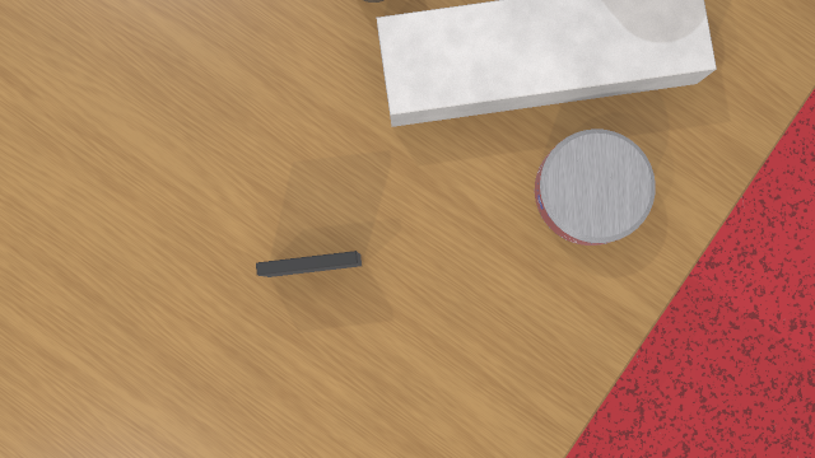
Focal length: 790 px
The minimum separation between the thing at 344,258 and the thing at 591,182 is 5.5 inches.
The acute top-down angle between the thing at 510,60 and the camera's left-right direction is 8°.
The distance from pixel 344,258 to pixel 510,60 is 7.4 inches.
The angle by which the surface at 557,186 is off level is 0°.
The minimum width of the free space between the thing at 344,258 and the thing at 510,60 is 4.0 inches.
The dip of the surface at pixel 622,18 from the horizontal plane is 0°.
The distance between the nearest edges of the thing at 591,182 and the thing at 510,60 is 1.1 inches.
